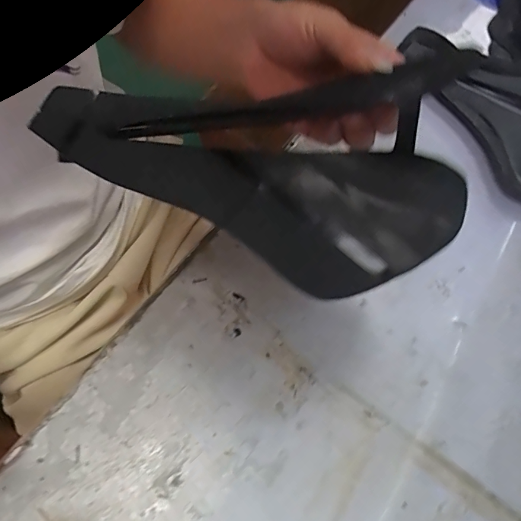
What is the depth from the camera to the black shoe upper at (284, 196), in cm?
23.8
